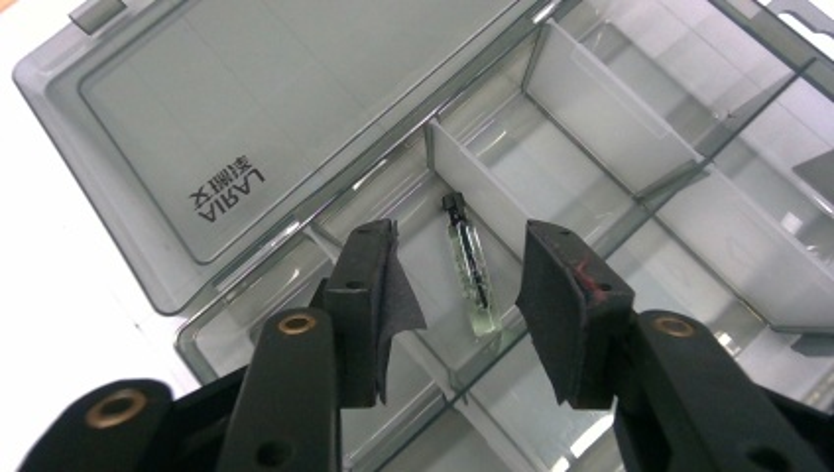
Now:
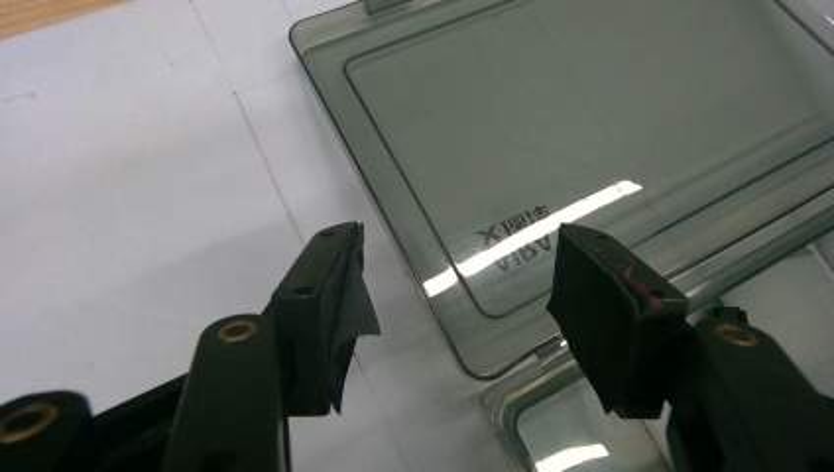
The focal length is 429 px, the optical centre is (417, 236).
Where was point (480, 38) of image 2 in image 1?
[201, 22]
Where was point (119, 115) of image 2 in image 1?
out of view
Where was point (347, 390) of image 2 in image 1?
hidden
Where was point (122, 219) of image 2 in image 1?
out of view
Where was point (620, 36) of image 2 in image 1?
out of view
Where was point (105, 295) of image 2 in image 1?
out of view
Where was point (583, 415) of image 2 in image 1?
hidden
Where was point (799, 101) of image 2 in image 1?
out of view
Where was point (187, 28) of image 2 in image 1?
out of view
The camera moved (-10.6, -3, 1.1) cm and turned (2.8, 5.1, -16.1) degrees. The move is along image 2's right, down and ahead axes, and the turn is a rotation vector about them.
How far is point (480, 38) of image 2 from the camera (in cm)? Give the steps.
Same point in image 1: (201, 22)
Lens distortion: small
With the camera's turn undone = (201, 22) rotated by (-2.8, -5.1, 16.1) degrees = (226, -18)
Disparity in x = 226 - 480 = -254 px
Pixels from centre = 226 - 417 = -191 px
Depth = (focal length * move right - pixels from centre * move ahead) / disparity = (429 * (-10.6) - (-191) * 1.1) / (-254) = (-4547.4 - (-210.1)) / (-254) = -4337.3 / (-254) = 17.1 cm
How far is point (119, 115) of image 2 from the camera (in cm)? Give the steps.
Same point in image 1: out of view, so can't triangulate
Depth ≈ 14.8 cm
